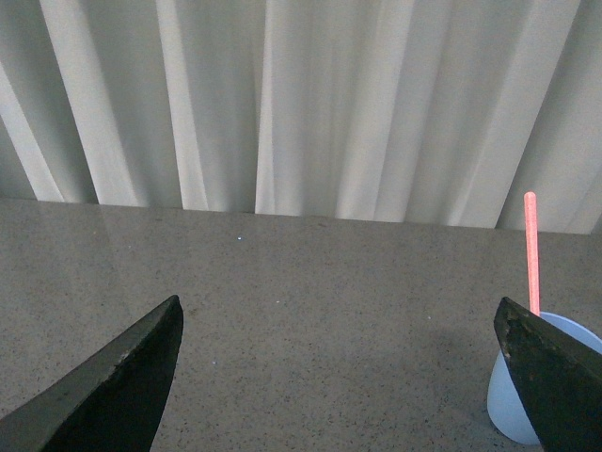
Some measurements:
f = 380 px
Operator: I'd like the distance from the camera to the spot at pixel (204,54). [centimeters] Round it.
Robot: about 53 cm
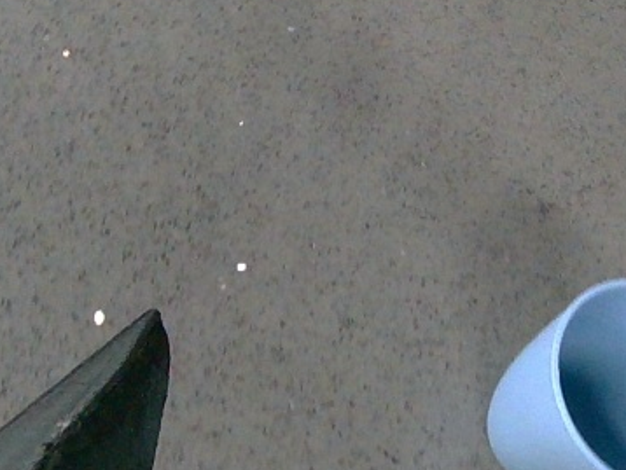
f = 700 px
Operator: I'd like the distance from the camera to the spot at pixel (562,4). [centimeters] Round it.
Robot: about 48 cm
